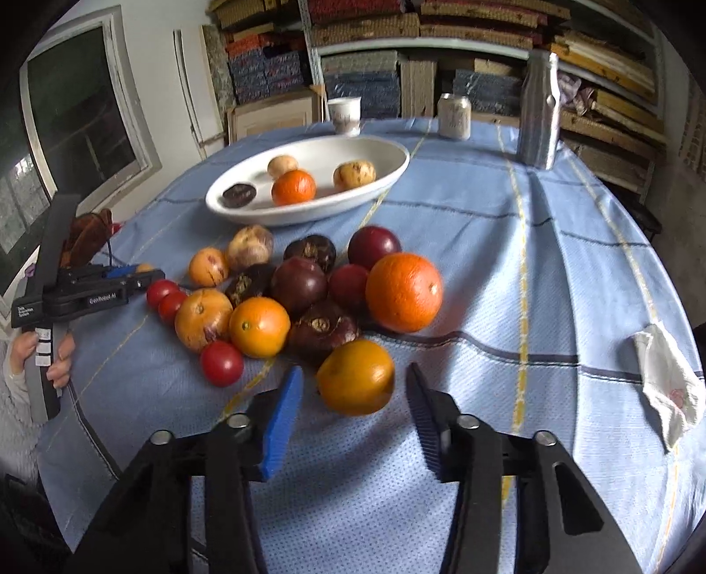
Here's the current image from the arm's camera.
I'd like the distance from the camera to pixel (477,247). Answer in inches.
8.4 in
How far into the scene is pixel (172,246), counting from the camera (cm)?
29.3 cm
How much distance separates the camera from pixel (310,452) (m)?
0.113 m
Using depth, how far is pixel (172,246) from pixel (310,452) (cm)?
30.9 cm
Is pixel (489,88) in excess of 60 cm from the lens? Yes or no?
Yes
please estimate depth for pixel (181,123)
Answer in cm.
109.8 cm
